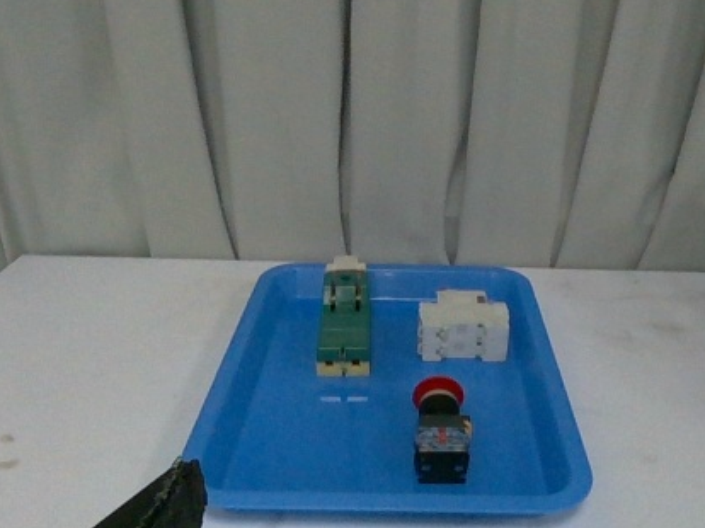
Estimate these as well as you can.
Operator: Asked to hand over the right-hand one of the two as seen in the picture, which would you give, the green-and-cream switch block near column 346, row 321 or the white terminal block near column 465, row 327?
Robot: the white terminal block
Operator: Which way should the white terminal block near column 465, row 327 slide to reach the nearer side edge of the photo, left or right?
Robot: right
